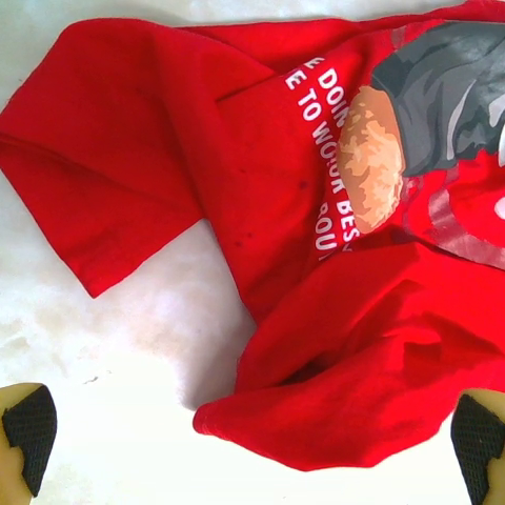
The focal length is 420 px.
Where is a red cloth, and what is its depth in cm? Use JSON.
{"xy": [147, 128], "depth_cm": 17.2}
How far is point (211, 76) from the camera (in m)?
0.17
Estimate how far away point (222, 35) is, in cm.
18.1
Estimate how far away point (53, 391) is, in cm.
17.1
